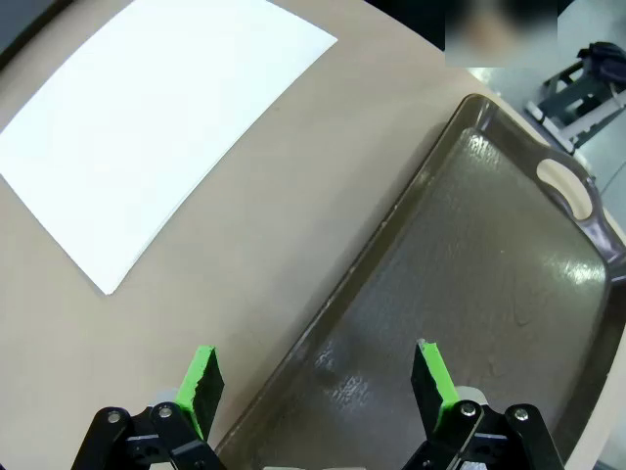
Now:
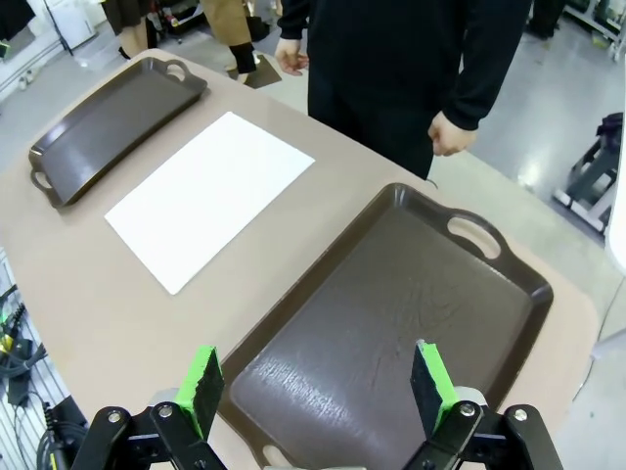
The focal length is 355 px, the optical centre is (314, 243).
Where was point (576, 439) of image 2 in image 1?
hidden
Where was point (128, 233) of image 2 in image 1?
[22, 181]
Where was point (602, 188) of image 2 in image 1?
[573, 110]
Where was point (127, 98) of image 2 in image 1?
out of view
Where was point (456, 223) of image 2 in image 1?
[546, 167]
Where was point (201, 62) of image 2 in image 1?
out of view
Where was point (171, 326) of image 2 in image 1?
[119, 355]
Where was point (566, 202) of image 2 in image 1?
[538, 117]
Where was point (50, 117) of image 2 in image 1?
out of view
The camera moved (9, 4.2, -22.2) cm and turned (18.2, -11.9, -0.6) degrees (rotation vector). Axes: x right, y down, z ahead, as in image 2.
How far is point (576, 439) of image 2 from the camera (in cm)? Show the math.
Same point in image 1: hidden, so can't triangulate
Estimated depth ≈ 102.5 cm
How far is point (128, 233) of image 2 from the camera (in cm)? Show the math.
Same point in image 1: (22, 181)
Lens distortion: too large to triangulate
Estimated depth ≈ 51.0 cm
